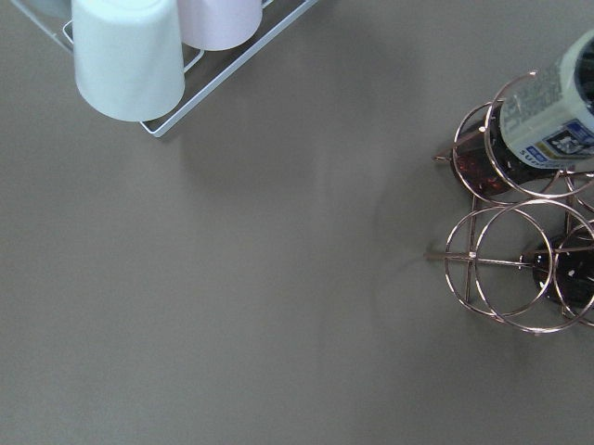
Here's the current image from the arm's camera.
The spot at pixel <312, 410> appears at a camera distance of 0.370 metres.
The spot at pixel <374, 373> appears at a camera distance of 0.376 metres.
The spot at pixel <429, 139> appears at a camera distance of 0.401 metres.
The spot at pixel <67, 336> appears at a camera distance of 0.364 metres.
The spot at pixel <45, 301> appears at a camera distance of 0.365 metres.
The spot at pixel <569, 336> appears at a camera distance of 0.385 metres.
